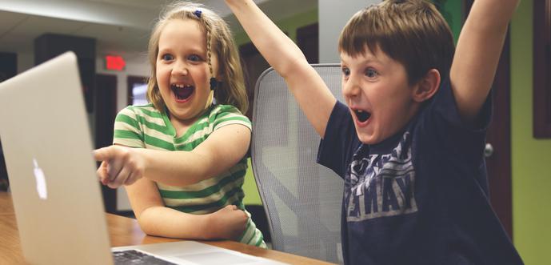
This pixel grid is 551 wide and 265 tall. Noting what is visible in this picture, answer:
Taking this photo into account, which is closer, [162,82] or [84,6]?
[162,82]

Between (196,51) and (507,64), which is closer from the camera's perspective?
(196,51)

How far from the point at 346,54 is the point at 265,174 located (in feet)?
1.40

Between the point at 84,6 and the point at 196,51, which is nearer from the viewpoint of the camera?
the point at 196,51

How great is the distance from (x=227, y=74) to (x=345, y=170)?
16.8 inches

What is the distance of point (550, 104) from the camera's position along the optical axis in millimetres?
2904

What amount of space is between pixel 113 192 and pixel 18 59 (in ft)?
7.97

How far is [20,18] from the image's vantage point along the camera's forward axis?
5691mm

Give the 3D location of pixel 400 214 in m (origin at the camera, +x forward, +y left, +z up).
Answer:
(0.81, -0.20, -0.13)

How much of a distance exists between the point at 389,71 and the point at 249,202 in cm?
574

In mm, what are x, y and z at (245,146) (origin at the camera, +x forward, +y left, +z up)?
(1147, 67, -30)

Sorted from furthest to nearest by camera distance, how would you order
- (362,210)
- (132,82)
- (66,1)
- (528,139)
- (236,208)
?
(132,82) > (66,1) > (528,139) > (236,208) > (362,210)

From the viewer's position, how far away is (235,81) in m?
1.29

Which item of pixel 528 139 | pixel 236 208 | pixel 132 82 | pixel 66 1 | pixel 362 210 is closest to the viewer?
pixel 362 210

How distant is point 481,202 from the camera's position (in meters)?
0.77

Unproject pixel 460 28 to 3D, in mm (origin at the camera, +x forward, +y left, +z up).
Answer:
(3066, -1093, 615)

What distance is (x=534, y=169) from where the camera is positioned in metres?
3.00

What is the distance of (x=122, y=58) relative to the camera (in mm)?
8016

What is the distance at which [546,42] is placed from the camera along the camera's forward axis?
288 cm

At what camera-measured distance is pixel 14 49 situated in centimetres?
736

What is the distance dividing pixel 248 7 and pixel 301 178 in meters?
0.40

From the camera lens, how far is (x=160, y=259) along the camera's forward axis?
0.77m

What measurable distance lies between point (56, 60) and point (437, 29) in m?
0.60
